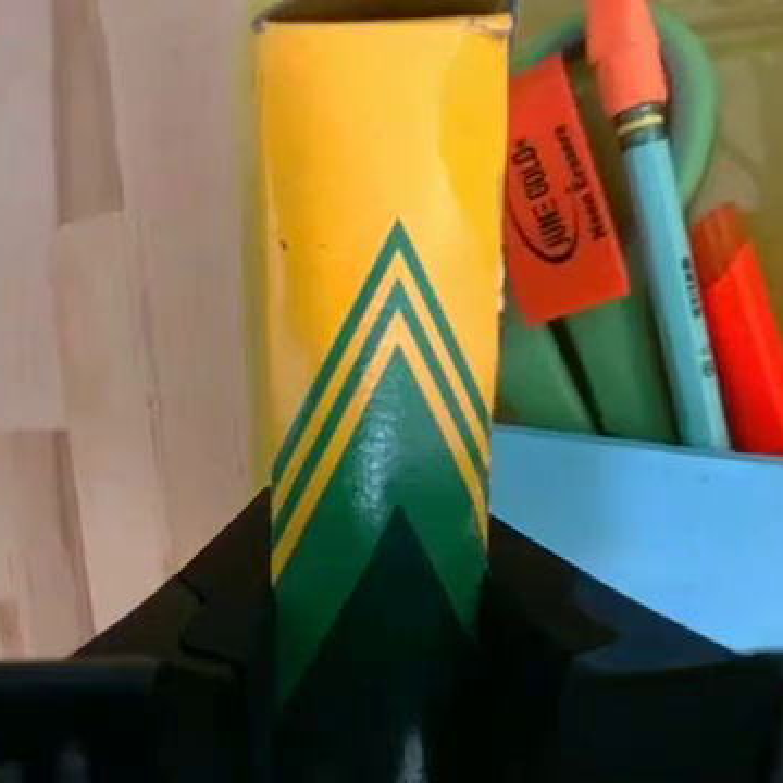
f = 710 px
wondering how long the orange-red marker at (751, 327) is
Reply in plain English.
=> I make the orange-red marker at (751, 327) about 0.045m.
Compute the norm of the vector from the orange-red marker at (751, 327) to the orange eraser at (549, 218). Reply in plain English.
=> roughly 0.040m
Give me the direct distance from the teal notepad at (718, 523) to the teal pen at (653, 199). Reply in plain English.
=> It's about 0.061m.
